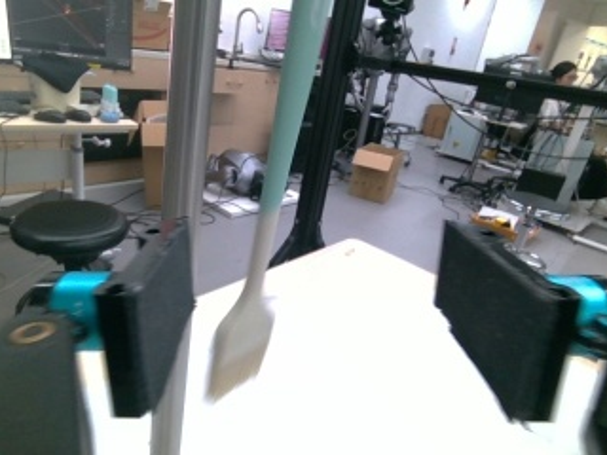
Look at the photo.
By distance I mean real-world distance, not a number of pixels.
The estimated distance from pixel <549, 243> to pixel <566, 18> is 2.88 metres.
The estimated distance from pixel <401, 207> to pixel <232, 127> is 1.47 metres.
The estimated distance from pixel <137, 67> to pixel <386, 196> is 1.99 metres.
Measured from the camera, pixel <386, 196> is 3.27 metres away.
